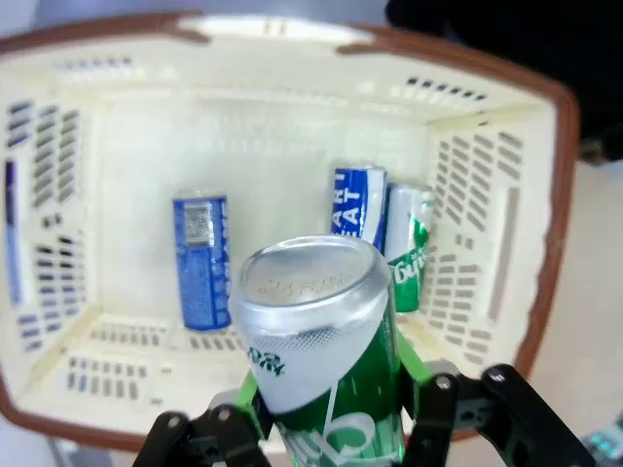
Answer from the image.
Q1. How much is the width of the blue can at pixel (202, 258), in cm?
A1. 5.0

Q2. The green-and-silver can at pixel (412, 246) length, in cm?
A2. 13.1

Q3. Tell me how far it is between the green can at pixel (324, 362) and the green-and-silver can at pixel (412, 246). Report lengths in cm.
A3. 25.8

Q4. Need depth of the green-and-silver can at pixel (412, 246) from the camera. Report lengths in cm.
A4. 33.4

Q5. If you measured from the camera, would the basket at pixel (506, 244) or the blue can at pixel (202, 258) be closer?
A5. basket

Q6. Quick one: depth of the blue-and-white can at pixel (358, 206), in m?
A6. 0.315

